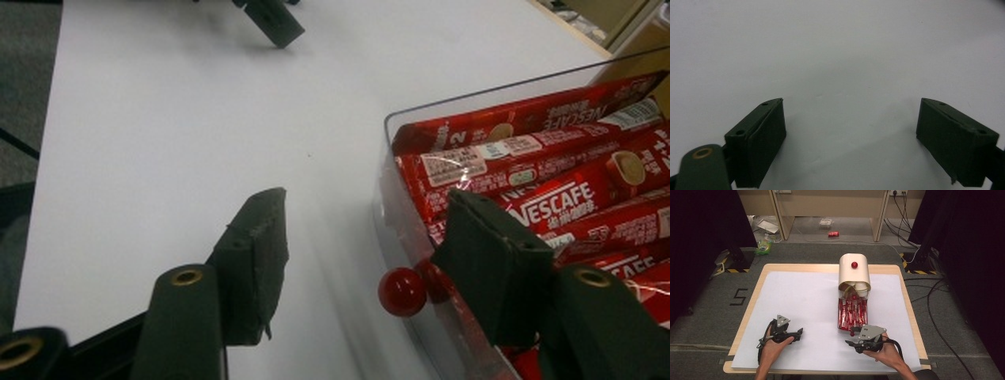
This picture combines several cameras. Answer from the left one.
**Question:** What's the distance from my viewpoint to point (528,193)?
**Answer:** About 0.129 m.

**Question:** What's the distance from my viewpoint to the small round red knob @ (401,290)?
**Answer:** About 0.118 m.

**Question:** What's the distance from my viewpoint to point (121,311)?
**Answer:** About 0.131 m.

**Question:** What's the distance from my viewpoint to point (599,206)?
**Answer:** About 0.134 m.

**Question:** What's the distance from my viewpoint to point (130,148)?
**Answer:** About 0.177 m.

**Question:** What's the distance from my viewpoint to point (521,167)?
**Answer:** About 0.139 m.

